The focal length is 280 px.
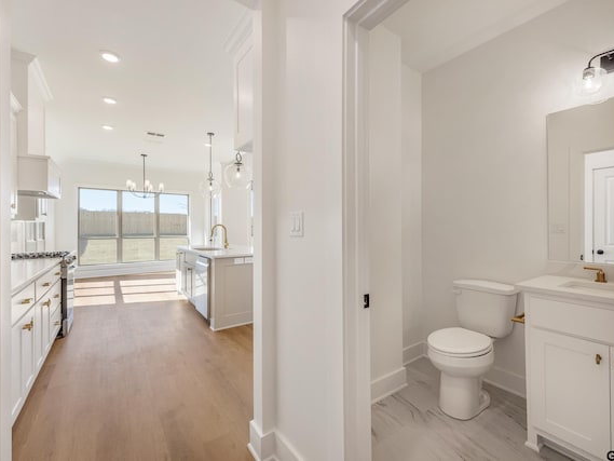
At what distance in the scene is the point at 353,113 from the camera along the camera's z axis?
1126 millimetres

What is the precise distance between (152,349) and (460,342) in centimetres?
292

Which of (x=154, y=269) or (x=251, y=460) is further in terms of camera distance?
(x=154, y=269)

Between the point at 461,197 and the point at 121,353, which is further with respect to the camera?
the point at 121,353

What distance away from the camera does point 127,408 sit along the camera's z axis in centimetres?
201

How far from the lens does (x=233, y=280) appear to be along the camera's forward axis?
3.66 metres

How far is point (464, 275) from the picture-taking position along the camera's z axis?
2.39 meters

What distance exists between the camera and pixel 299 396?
1372mm

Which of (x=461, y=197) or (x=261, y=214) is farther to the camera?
(x=461, y=197)

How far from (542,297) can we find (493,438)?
89cm

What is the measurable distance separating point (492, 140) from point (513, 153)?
194mm

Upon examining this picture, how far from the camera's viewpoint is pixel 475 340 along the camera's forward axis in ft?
6.06

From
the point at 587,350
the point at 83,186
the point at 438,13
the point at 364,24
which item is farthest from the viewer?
the point at 83,186

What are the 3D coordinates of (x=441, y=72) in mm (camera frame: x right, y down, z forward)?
(1244, -1447, 2563)

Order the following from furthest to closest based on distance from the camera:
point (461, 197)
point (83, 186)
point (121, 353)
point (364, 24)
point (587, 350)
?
1. point (83, 186)
2. point (121, 353)
3. point (461, 197)
4. point (587, 350)
5. point (364, 24)

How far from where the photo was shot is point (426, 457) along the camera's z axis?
155 cm

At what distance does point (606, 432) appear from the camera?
1300 millimetres

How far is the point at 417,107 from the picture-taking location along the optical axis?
2.71 m

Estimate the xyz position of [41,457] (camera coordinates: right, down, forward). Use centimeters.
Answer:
(-145, 124, 159)

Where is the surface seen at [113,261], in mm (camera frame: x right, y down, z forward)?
(-4919, 801, 7380)

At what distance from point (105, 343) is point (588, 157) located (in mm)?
4559

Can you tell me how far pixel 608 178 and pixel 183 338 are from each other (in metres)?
3.94

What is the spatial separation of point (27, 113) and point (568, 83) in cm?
461
